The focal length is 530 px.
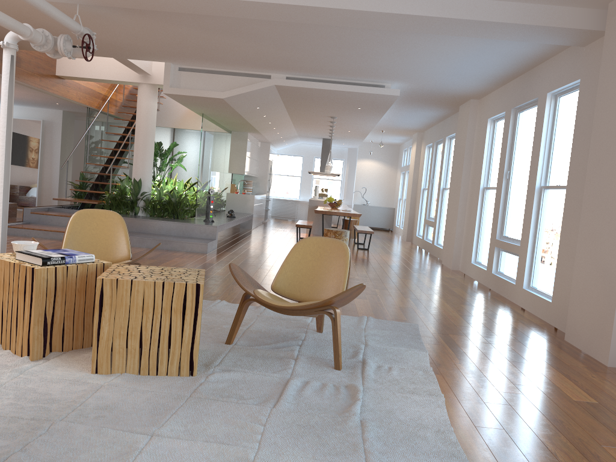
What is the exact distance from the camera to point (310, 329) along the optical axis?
13.3 feet

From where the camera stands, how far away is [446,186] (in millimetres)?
10454

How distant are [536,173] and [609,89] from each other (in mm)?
1694

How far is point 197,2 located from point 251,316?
2.79 m

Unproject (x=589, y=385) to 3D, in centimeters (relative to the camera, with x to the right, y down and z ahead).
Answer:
(179, 98, 339)

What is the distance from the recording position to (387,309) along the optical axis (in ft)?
16.8

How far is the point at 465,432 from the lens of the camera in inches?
99.8

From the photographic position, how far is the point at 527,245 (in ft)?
19.2

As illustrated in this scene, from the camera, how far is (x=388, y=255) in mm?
9730

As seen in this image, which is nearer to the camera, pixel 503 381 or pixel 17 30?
pixel 503 381

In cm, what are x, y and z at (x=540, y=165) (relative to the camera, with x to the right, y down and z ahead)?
(252, -71, 578)

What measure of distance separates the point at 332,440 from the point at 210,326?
181 centimetres

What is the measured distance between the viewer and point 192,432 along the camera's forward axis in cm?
227

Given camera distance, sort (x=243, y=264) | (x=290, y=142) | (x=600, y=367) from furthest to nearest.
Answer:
(x=290, y=142) → (x=243, y=264) → (x=600, y=367)

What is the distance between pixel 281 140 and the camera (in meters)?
15.0

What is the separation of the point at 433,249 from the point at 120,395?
875 cm

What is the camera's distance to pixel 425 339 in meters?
4.15

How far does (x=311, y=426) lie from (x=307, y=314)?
99 cm

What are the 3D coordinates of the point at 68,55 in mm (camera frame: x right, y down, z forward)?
(-2354, -1722, 5239)

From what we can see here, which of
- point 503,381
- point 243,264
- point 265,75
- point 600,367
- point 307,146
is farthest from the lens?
point 307,146

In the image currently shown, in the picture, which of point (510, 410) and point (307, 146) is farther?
point (307, 146)

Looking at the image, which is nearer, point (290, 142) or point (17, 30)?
point (17, 30)

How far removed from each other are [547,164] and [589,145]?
107 centimetres
